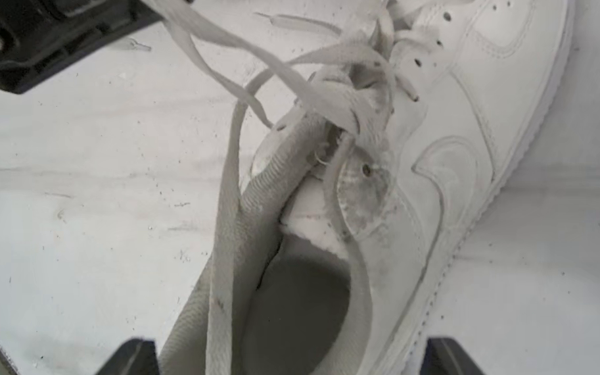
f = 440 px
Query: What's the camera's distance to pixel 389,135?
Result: 156 millimetres or so.
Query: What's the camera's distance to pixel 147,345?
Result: 98 millimetres or so.
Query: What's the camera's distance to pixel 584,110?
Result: 211 millimetres or so.
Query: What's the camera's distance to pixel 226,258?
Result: 158 millimetres or so.
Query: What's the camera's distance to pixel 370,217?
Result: 148 millimetres or so.
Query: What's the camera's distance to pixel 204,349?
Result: 161 millimetres or so.
